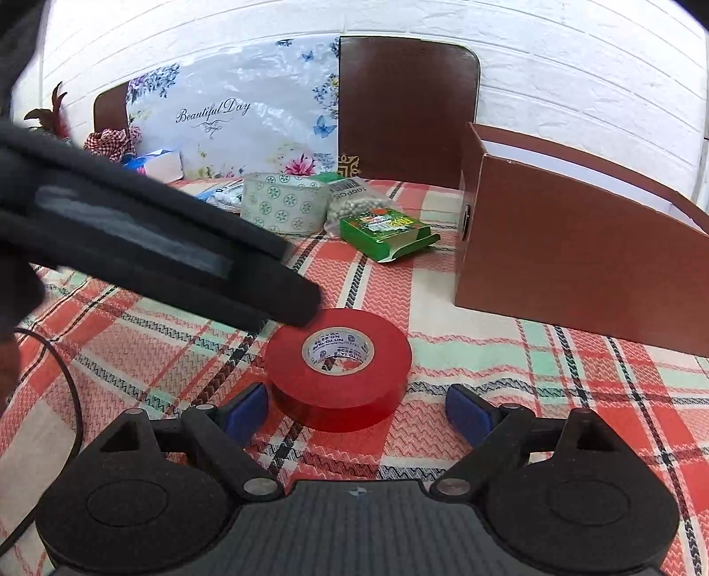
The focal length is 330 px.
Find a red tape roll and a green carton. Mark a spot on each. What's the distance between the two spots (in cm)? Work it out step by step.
Red tape roll: at (326, 398), depth ~ 12.7 cm
Green carton: at (387, 235), depth ~ 26.4 cm
Offset in the image plane ~ 10.4 cm
Depth offset = 26.4 - 12.7 = 13.7 cm
Total distance = sqrt(offset in the image plane**2 + depth offset**2) = sqrt(10.4**2 + 13.7**2) = 17.2 cm
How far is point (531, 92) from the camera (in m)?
0.37
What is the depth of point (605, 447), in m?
0.06
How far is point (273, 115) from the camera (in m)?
0.46
